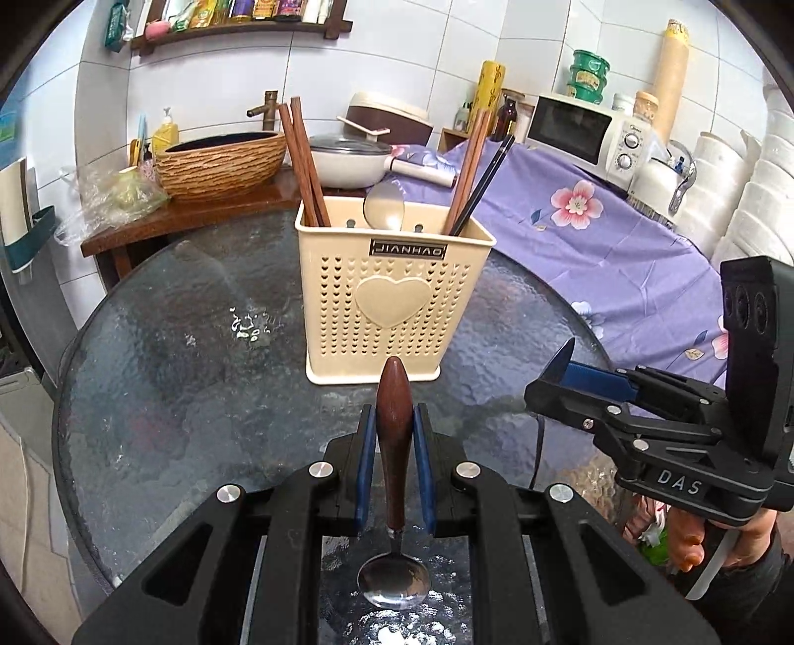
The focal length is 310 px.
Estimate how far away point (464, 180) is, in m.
0.241
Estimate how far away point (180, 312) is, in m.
0.317
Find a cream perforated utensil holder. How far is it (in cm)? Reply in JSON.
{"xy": [381, 294], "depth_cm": 22.1}
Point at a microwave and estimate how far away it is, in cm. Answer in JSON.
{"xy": [610, 144], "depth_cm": 59.7}
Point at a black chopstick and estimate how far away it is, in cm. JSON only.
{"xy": [508, 142], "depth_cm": 22.5}
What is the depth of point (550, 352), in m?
0.381
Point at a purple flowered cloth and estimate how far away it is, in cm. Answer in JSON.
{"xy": [646, 292], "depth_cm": 51.5}
